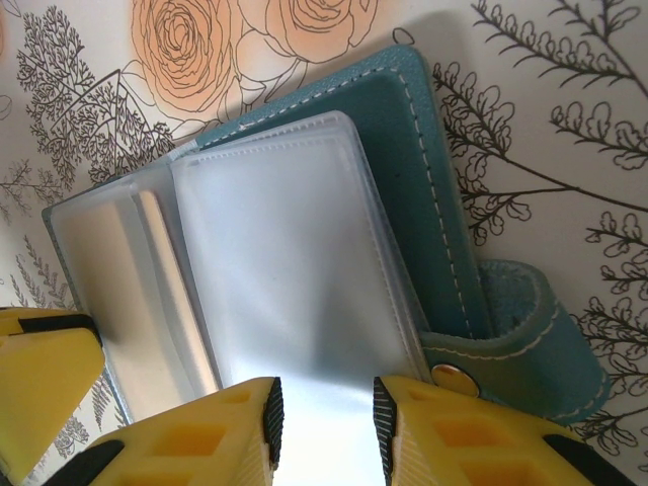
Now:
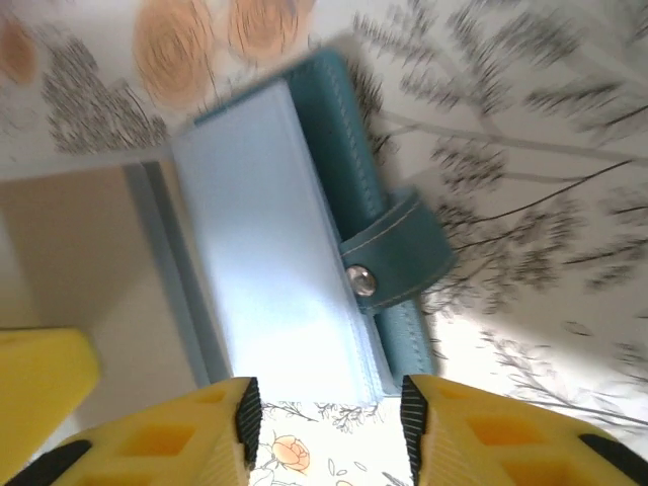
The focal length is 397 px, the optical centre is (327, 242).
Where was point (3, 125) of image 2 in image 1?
out of view
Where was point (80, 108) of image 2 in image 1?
[62, 98]
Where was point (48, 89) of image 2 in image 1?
[21, 69]
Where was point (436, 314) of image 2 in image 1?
hidden
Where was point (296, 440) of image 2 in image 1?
out of view
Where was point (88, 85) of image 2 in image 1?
[71, 69]
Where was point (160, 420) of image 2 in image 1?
on the gripper
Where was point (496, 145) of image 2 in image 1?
out of view
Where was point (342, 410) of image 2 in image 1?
out of view
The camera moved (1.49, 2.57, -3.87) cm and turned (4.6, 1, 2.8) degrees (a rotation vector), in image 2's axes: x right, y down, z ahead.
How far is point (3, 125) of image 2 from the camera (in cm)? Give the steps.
Same point in image 1: out of view, so can't triangulate
Depth by eye ≈ 20.8 cm
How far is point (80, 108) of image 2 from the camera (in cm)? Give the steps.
Same point in image 1: (62, 98)
Lens distortion: small
With the camera's turn undone = (62, 98) rotated by (-4.6, -1, -2.8) degrees = (53, 145)
Shift in y = 145 − 108 = 37 px
Pixels from centre = 145 − 242 = -97 px
Depth = (focal length × move down − pixels from centre × move ahead) ÷ shift = (397 × 2.57 − (-97) × (-3.87)) ÷ 37 = (1020.29 − 375.39) ÷ 37 = 644.9 ÷ 37 = 17.4 cm
